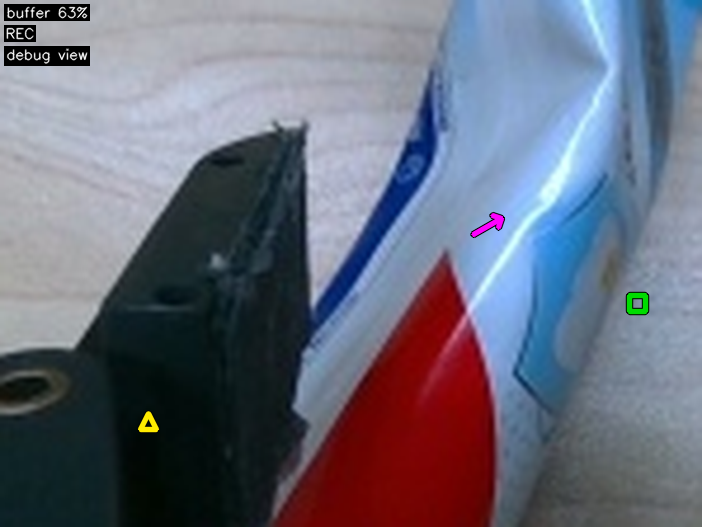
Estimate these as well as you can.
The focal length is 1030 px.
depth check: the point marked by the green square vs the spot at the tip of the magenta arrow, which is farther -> the point marked by the green square
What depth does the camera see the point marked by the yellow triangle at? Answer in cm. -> about 7.6 centimeters
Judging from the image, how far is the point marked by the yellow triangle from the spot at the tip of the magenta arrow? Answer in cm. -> about 4.4 centimeters
